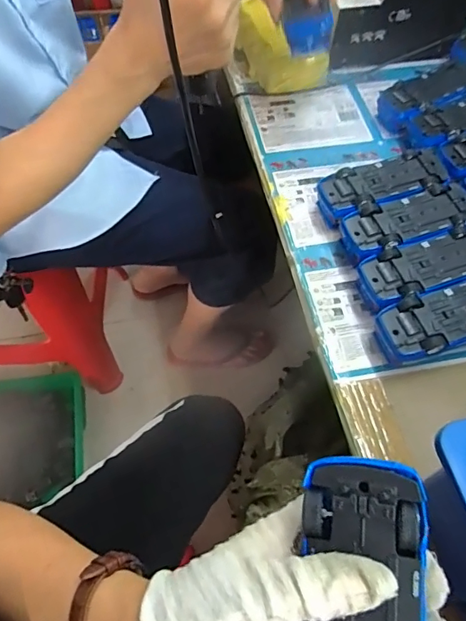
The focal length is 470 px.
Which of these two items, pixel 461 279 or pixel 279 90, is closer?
pixel 461 279

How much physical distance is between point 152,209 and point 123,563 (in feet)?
1.808

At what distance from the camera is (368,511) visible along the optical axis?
207 mm

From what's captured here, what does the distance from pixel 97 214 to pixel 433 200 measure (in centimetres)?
44.6

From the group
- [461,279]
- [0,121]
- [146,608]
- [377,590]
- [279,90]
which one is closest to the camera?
[377,590]

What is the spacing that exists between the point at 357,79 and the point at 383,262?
0.328m

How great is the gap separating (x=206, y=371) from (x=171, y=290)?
0.246 meters

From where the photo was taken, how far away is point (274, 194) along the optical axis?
52.4cm

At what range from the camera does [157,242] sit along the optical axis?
0.751 meters

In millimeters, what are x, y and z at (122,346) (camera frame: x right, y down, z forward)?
(-280, 90, 1199)

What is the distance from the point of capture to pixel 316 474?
219mm

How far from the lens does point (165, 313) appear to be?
124.9 cm

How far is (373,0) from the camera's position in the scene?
58.0cm

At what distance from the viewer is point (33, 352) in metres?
1.007

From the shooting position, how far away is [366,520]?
0.683 feet

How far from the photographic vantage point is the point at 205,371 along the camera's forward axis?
1.183 m

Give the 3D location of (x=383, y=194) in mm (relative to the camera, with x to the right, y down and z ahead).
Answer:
(149, -116, 474)

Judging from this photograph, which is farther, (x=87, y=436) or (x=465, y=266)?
(x=87, y=436)

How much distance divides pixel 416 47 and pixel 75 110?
1.499 feet

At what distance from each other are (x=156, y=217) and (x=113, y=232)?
71mm

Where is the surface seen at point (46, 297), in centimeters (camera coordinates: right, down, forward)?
(-37.8, -2.5, 95.6)

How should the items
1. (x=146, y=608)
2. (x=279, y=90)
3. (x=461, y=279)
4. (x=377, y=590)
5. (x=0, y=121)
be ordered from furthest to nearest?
1. (x=279, y=90)
2. (x=0, y=121)
3. (x=461, y=279)
4. (x=146, y=608)
5. (x=377, y=590)

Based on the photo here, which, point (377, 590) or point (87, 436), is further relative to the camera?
point (87, 436)
